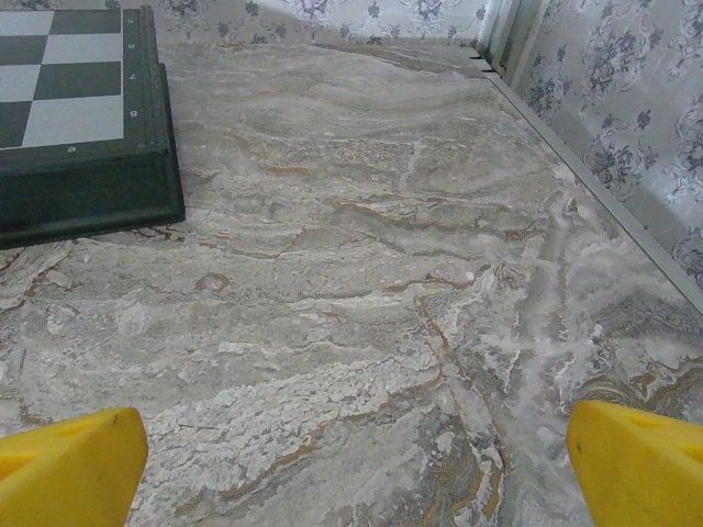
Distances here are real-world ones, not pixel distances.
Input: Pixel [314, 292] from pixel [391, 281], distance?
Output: About 1.5in, straight-line.
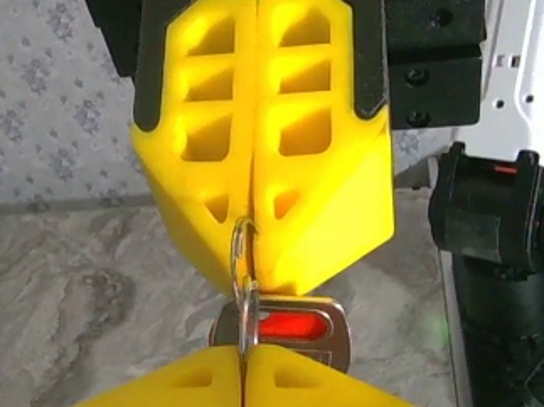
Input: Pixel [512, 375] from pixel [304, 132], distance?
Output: About 15.6in, straight-line.
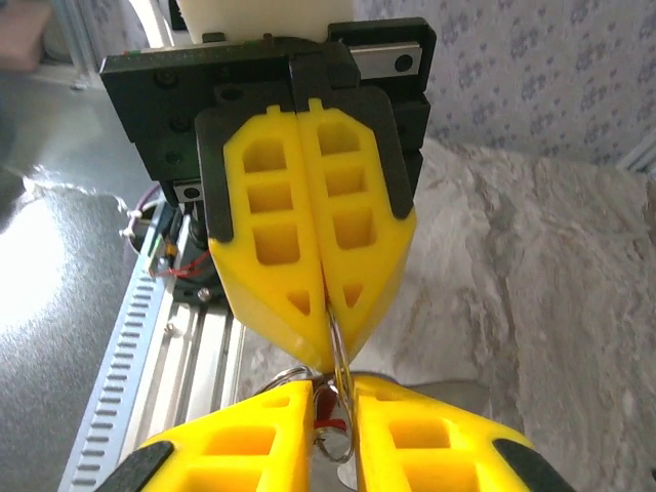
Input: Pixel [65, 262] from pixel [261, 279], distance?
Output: About 17.4in, straight-line.
